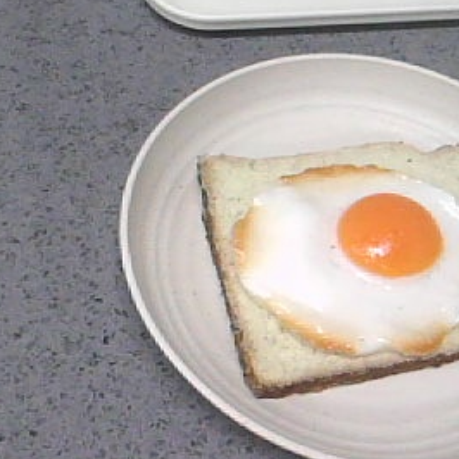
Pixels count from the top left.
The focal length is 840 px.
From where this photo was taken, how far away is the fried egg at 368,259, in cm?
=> It's about 32.6 centimetres away.
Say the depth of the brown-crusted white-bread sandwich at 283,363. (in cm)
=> The camera is 30.7 centimetres from the brown-crusted white-bread sandwich at 283,363.
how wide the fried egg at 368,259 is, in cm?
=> It's about 8.9 centimetres across.
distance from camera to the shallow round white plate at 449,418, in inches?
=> Somewhere near 12.5 inches.
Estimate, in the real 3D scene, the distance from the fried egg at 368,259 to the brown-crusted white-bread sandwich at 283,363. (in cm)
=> It's about 5.4 centimetres.
